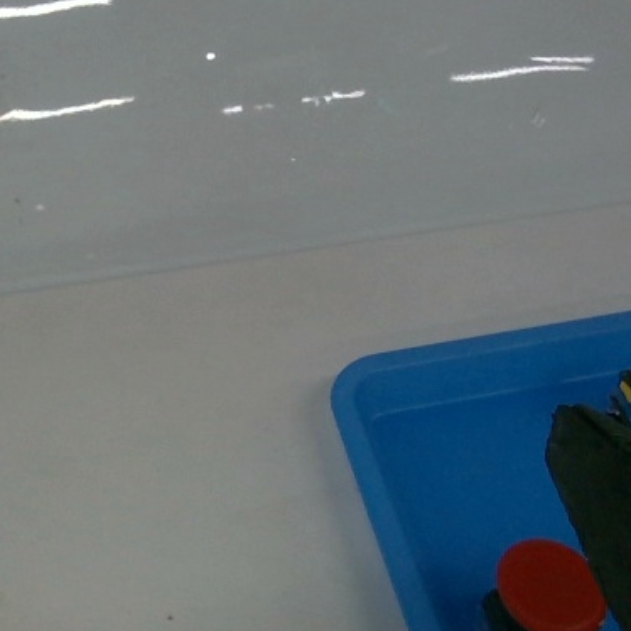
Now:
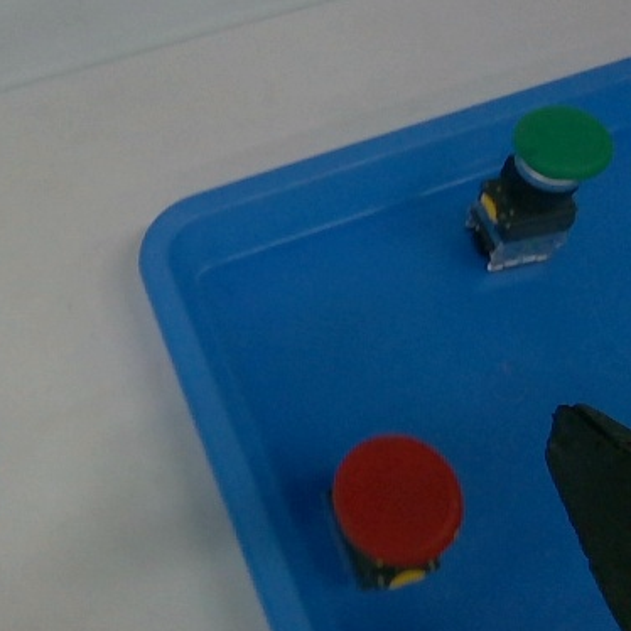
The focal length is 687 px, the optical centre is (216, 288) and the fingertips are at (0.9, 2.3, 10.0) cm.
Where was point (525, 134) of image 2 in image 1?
out of view
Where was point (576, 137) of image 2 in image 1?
out of view
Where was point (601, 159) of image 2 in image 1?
out of view
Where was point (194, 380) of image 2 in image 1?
[377, 492]
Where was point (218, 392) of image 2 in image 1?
[396, 504]
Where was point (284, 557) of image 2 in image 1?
out of view
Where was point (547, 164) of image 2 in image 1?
out of view
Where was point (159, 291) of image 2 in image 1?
[346, 424]
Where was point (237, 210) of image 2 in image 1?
[411, 370]
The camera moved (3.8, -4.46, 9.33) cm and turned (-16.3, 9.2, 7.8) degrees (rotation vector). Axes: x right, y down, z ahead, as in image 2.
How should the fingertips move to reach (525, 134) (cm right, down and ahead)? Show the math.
Same point in image 1: out of view, so can't triangulate
Estimated depth ≈ 27.8 cm
Right of the camera = (x − centre x) × depth / focal length = (525 − 216) × 27.8 / 687 = 12.5 cm
Down from the camera = (y − centre y) × depth / focal length = (134 − 288) × 27.8 / 687 = -6.2 cm
From the fingertips = (right, down, depth) − fingertips = (12.5, -6.2, 27.8) − (0.9, 2.3, 10.0) = (11.6, -8.5, 17.8) cm
Between the fingers? no
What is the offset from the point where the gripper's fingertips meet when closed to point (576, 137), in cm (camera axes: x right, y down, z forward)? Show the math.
Same point in image 1: out of view, so can't triangulate
Estimated depth ≈ 27.6 cm
Right of the camera ≈ 14.6 cm
Down from the camera ≈ -6.2 cm
From the fingertips = (right, down, depth) − fingertips = (14.6, -6.2, 27.6) − (0.9, 2.3, 10.0) = (13.7, -8.5, 17.6) cm
Between the fingers? no
